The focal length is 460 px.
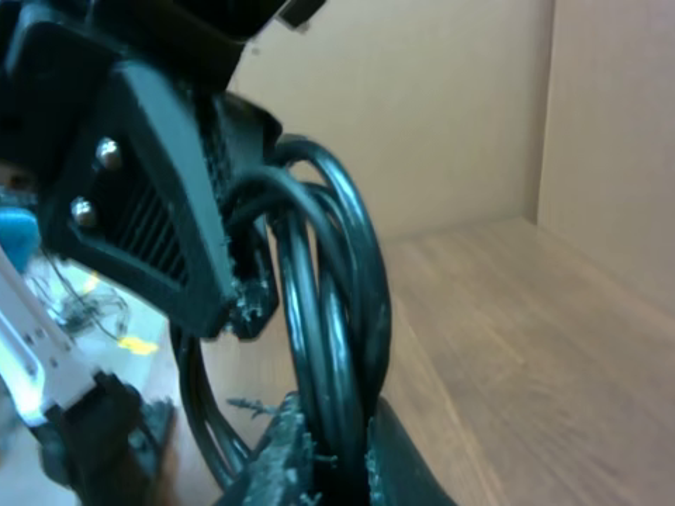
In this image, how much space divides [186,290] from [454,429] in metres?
0.50

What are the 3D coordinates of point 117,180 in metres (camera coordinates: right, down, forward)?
(-0.063, -0.021, 0.133)

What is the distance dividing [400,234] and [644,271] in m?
0.50

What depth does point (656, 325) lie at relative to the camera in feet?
2.15

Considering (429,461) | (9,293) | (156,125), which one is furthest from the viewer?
(429,461)

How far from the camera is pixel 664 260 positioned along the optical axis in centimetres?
67.5

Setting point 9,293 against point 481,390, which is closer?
point 9,293

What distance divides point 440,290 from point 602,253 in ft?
0.99

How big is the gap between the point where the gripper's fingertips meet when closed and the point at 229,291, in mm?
40

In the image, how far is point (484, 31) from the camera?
0.91 meters

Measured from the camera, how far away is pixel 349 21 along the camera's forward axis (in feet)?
2.89

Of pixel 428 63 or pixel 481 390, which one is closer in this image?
pixel 481 390

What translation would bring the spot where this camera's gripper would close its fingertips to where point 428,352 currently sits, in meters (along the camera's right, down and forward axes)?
(0.133, 0.113, 0.580)

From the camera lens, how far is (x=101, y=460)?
450 millimetres

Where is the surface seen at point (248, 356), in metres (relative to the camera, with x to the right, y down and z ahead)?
(-0.141, 0.164, 0.731)

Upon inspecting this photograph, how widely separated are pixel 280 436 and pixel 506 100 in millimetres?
1025

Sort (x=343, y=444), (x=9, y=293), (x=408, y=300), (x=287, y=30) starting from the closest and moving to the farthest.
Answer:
(x=343, y=444) → (x=9, y=293) → (x=408, y=300) → (x=287, y=30)

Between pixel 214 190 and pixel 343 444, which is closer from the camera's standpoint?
pixel 343 444

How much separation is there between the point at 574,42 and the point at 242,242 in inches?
35.96

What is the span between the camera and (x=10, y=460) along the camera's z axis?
1876 millimetres

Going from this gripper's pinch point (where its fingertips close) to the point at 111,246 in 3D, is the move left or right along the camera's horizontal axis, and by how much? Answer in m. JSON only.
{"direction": "left", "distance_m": 0.069}

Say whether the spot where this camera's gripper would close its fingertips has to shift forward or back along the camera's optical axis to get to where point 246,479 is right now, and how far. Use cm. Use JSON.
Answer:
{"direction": "back", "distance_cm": 3.3}

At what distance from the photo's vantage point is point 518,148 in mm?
1004

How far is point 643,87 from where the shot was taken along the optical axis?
2.198ft

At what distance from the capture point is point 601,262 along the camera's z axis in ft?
2.70

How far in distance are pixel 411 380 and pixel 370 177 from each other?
507 millimetres

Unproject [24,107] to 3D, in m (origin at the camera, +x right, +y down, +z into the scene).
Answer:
(-0.089, -0.041, 0.131)
